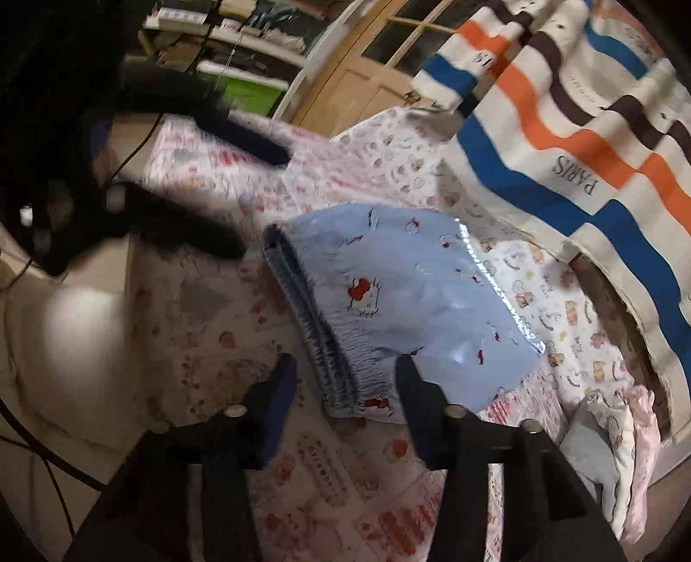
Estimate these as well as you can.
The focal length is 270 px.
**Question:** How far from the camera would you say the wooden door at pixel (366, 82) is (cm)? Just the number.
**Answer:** 87.3

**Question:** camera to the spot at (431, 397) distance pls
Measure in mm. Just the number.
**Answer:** 86

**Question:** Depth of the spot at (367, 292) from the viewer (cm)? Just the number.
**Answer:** 15.7

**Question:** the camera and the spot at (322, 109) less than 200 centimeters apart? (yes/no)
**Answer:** Yes

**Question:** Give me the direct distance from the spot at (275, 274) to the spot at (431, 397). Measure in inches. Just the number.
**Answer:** 4.7

